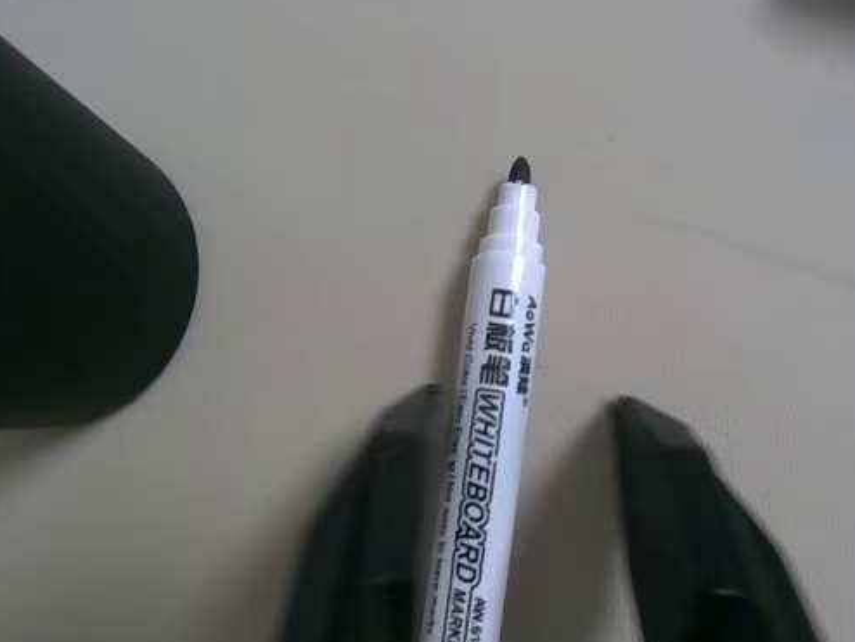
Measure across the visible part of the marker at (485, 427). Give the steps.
True size ~ 1.3 cm
Edges: (451, 423), (525, 432)
Size in pixels = sqrt((525 - 451)**2 + (432 - 423)**2) = 75 px
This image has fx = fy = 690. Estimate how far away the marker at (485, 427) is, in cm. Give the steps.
Depth = focal length * true size / size in pixels = 690 * 1.3 / 75 = 12.0 cm
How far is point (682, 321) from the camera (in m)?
0.128
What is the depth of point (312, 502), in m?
0.133
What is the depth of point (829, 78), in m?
0.130
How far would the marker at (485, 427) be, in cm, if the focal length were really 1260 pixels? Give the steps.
Depth = focal length * true size / size in pixels = 1260 * 1.3 / 75 = 21.8 cm
